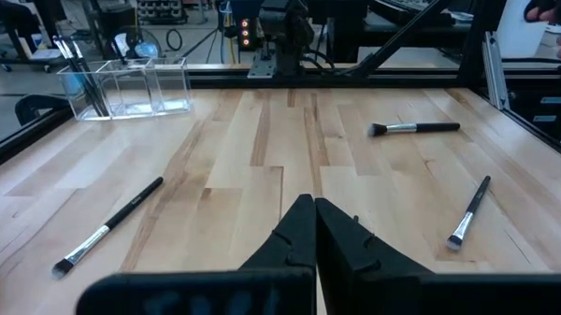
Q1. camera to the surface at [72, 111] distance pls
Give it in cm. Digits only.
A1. 50.4

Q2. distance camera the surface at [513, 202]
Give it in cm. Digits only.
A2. 30.4

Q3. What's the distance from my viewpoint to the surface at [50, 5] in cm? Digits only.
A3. 343.9

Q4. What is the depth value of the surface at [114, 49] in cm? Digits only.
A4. 289.6

